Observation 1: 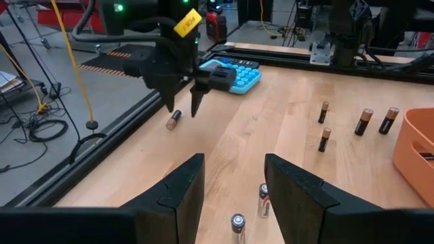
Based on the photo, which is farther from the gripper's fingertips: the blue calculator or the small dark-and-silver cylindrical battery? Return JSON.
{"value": "blue calculator"}
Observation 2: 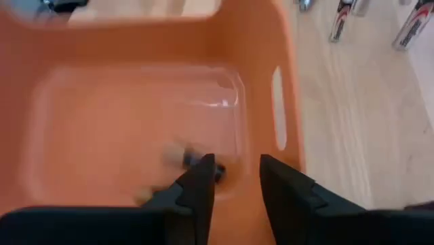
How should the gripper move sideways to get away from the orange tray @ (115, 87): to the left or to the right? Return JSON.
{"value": "right"}
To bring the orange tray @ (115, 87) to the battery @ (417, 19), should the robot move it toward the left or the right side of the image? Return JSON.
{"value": "right"}
